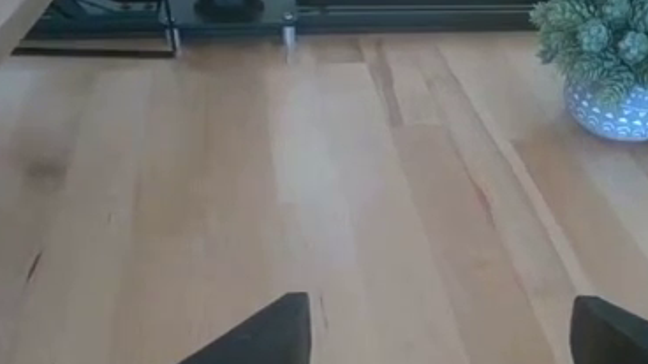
- forward distance from the gripper tips along the gripper's pointing direction to the plant at (641, 20): 32 centimeters
- the plant at (641, 20) height off gripper centerline, wrist view: 6 centimeters up
- the plant at (641, 20) L/R of the gripper: Right
